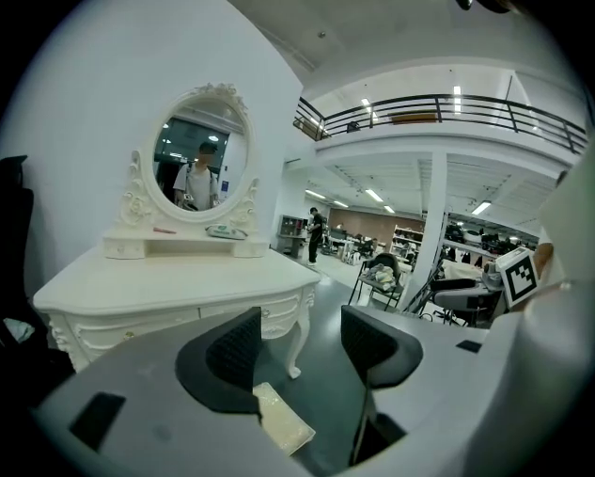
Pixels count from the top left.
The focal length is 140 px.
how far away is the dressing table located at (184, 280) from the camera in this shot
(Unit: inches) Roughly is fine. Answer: Around 14 in.
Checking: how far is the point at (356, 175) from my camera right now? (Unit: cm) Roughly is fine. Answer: Around 367 cm.
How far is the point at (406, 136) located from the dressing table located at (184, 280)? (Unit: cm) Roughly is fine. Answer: Around 284 cm.
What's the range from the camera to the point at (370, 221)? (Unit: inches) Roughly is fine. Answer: Around 197 in.
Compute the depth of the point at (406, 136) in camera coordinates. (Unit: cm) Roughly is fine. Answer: Around 155 cm.
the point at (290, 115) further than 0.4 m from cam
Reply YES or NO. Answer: YES.
